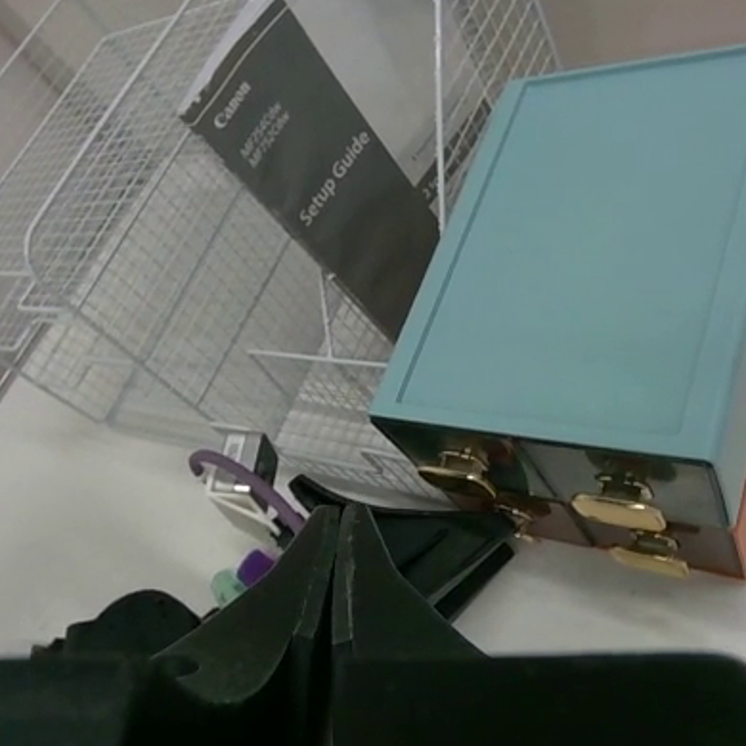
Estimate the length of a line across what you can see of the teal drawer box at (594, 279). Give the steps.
Actual span ≈ 24.0 cm
Edges: (546, 502), (641, 63)
Span in the image = sqrt((641 - 546)^2 + (502 - 63)^2) = 449 px
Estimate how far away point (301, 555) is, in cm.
11.4
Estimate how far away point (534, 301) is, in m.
0.36
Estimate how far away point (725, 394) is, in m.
0.29
